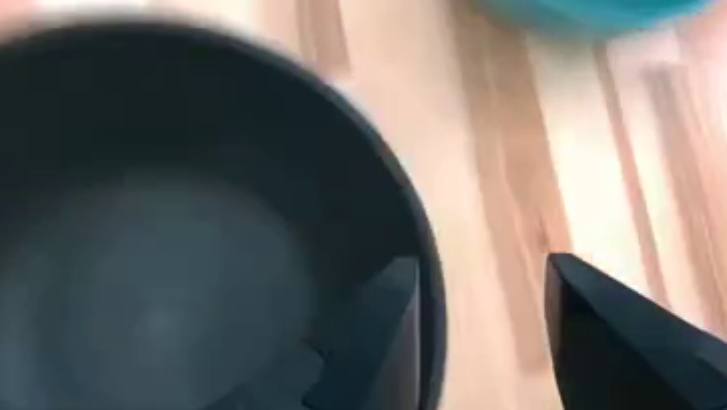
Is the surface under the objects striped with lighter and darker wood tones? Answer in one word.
Yes

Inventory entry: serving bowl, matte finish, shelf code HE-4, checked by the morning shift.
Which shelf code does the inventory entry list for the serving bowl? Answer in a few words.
Shelf code HE-4

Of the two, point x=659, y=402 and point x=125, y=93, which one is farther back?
point x=125, y=93

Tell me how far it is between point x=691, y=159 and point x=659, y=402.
~29.0 centimeters

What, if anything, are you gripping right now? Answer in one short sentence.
I'm not gripping anything; my fingers are on either side of the dark bowl's rim with a gap between them.

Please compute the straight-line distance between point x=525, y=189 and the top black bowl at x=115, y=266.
~18.0 centimeters

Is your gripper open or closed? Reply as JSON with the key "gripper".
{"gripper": "open"}

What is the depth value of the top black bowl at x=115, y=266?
~21.8 centimeters

